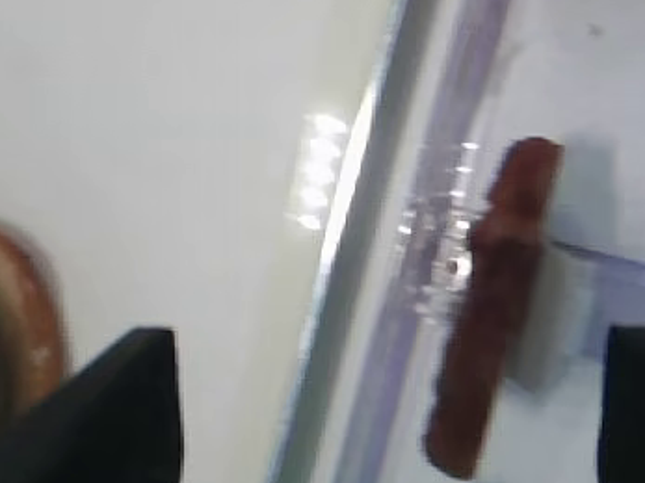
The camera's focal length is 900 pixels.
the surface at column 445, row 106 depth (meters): 0.29
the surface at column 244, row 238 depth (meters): 0.31
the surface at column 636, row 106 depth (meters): 0.28
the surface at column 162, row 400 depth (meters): 0.11
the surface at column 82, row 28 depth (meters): 0.32
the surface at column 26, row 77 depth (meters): 0.33
